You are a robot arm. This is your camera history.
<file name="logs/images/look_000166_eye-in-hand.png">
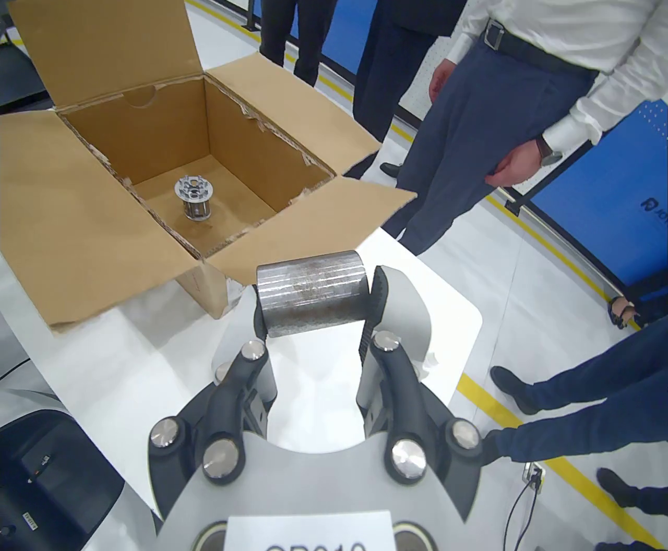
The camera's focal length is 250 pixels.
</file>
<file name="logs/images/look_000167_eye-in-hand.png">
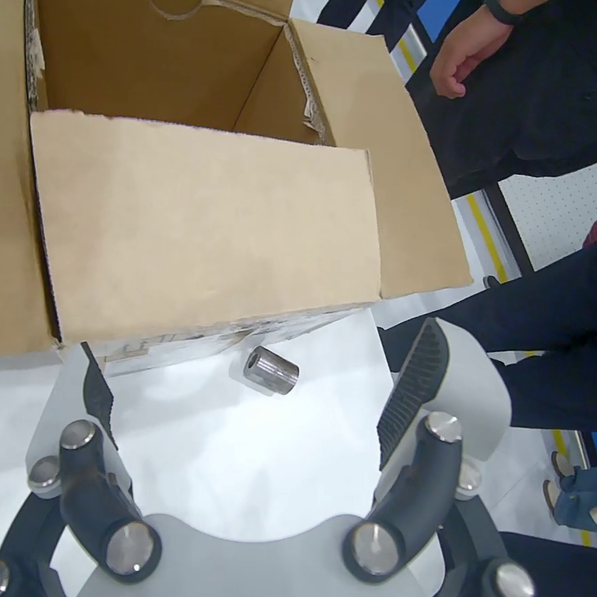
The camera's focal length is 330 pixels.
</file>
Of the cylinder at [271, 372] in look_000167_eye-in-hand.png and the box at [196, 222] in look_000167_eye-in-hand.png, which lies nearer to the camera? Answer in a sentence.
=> Of the cylinder at [271, 372] in look_000167_eye-in-hand.png and the box at [196, 222] in look_000167_eye-in-hand.png, the lower depth value goes to the box.
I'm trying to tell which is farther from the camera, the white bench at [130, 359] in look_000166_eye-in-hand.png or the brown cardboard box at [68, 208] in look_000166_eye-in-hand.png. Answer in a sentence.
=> Of the two, the white bench at [130, 359] in look_000166_eye-in-hand.png and the brown cardboard box at [68, 208] in look_000166_eye-in-hand.png, the farther is the white bench.
